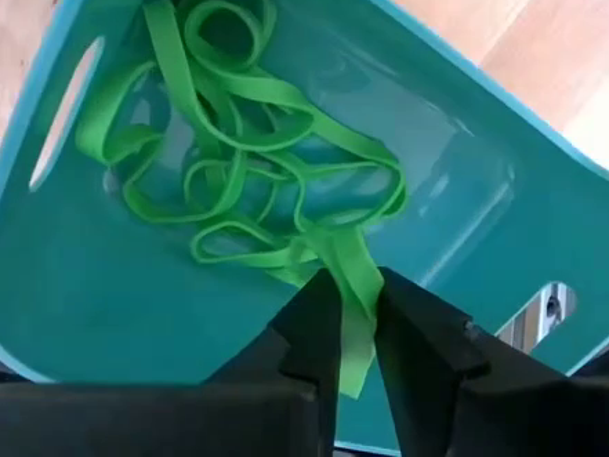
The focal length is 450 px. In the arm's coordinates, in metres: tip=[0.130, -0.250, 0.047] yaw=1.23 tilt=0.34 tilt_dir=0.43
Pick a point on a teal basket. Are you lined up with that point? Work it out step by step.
Teal basket: at (95, 305)
Spot straight below the gripper: (309, 196)
Offset right in the image ≈ -0.065 m
Offset up in the image ≈ -0.009 m
Image right, in the arm's axes = (cos(yaw), sin(yaw)) = (cos(1.23), sin(1.23)) = (0.334, 0.942)
Image up, in the arm's axes = (-sin(yaw), cos(yaw)) = (-0.942, 0.334)
Move = offset right * image right + offset up * image up = -0.065 * (0.334, 0.942) + (-0.009) * (-0.942, 0.334) = (-0.013, -0.064) m
Target = tip + move = (0.130, -0.250) + (-0.013, -0.064) = (0.117, -0.314) m
Distance to move = sqrt((-0.013)^2 + (-0.064)^2) = 0.065 m
Lined up (within 0.02 m)? 0.065 >= 0.02, so no
